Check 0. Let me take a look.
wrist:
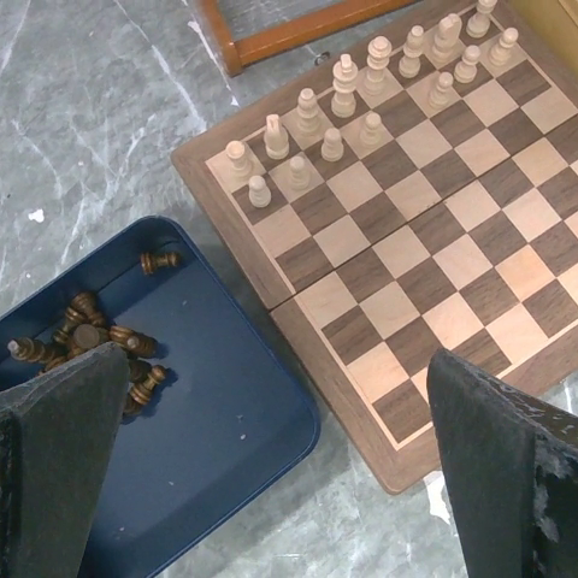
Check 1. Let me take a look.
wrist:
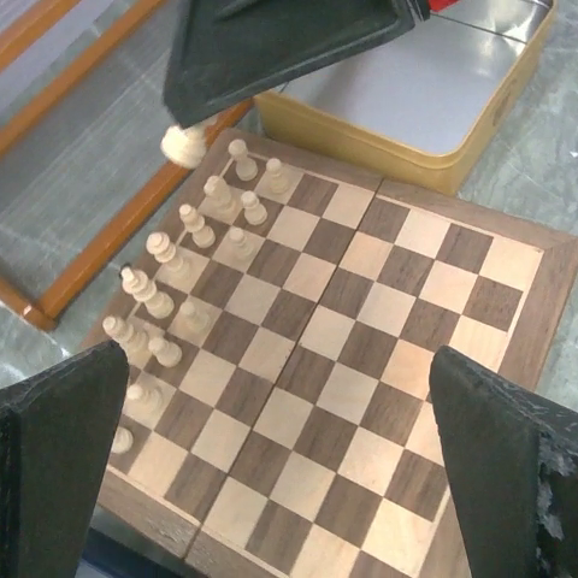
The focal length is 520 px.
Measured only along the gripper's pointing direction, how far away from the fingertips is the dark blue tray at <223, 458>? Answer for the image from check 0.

2.2 inches.

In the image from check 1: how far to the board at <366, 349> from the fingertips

7.6 inches.

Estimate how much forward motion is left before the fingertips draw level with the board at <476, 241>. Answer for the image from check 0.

7.0 inches.

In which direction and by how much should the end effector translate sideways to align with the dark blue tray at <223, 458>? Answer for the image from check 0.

1.8 inches to the left.

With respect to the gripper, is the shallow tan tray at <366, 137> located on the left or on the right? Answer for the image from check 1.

Right.

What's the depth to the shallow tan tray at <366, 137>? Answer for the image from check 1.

14.6 inches.

